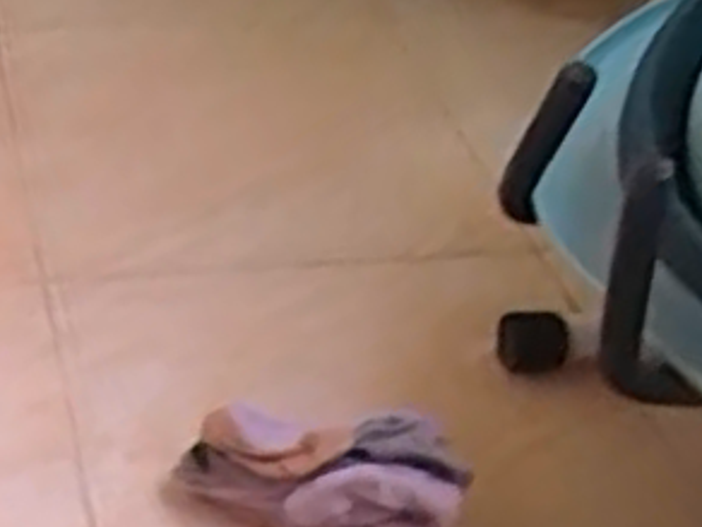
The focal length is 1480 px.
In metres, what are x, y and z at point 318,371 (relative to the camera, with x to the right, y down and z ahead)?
(-0.019, 0.060, 0.830)

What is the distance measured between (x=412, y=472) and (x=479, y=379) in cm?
19.0

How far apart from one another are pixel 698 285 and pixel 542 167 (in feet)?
0.334

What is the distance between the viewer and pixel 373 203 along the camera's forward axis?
95.5 cm

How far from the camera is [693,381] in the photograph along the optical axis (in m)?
0.605

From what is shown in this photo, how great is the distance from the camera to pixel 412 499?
0.647 meters

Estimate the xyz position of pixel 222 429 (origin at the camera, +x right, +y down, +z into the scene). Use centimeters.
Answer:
(-5.8, 7.4, 67.0)

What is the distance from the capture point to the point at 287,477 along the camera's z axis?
0.662m

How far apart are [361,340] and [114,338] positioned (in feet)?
0.479

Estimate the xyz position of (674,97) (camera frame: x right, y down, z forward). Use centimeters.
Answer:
(14.4, -7.5, 67.7)

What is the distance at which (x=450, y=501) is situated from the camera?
644mm

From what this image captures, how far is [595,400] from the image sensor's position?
79.7 centimetres

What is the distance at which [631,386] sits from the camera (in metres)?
0.623

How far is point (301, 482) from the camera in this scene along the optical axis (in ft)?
2.150

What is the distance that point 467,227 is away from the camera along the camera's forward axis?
927 millimetres
